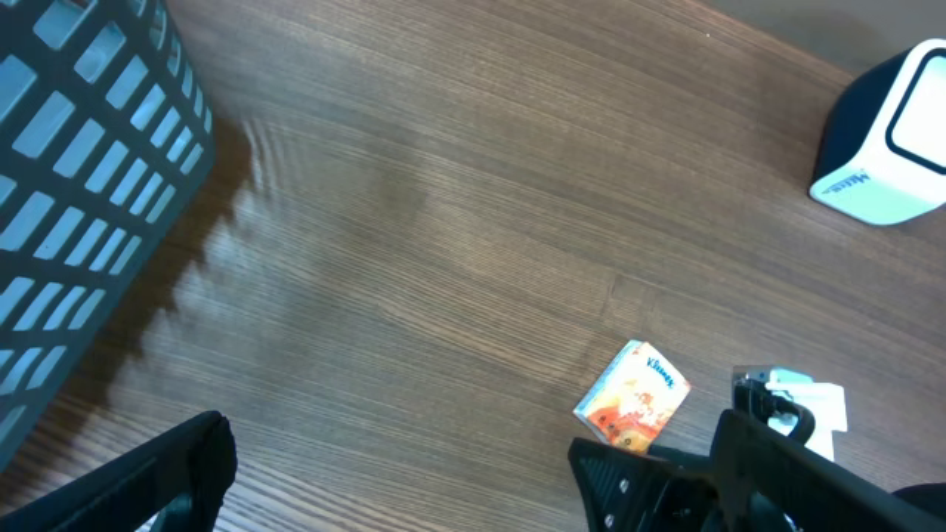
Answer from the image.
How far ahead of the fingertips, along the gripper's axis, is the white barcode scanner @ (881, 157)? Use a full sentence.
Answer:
The fingertips would come level with the white barcode scanner @ (881, 157) after a forward move of 11.8 in.
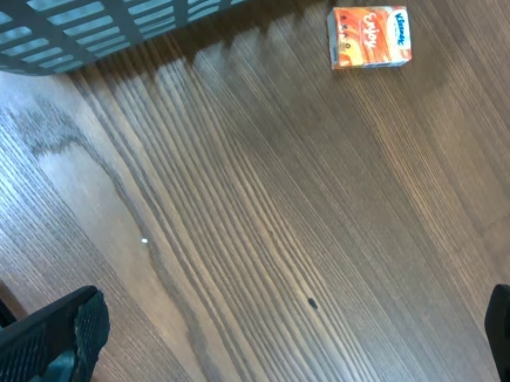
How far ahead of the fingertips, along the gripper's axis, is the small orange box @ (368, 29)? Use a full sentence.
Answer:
The fingertips would come level with the small orange box @ (368, 29) after a forward move of 11.6 in.
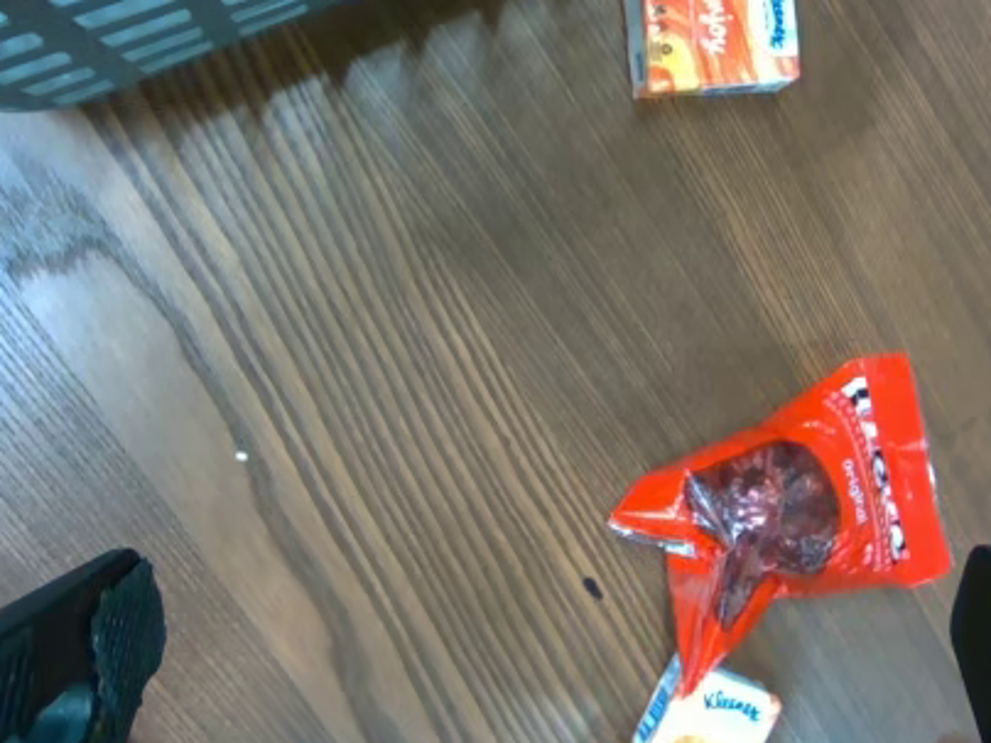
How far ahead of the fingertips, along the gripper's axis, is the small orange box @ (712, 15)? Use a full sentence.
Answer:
The fingertips would come level with the small orange box @ (712, 15) after a forward move of 11.7 in.
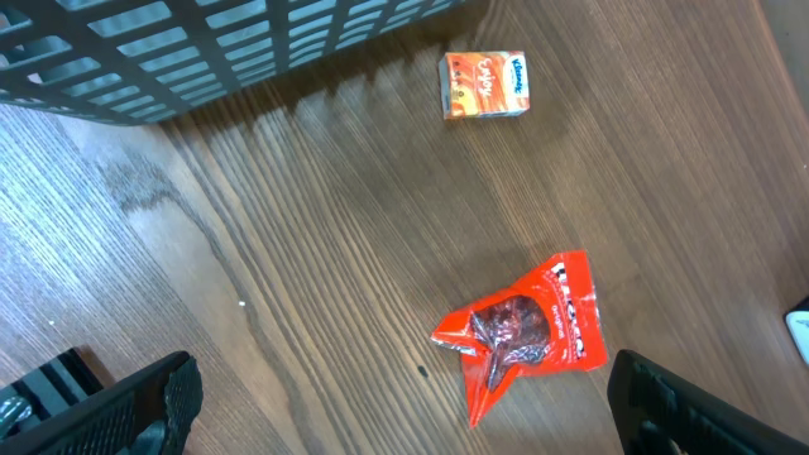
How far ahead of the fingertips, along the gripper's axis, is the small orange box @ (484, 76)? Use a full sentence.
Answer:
The fingertips would come level with the small orange box @ (484, 76) after a forward move of 11.7 in.
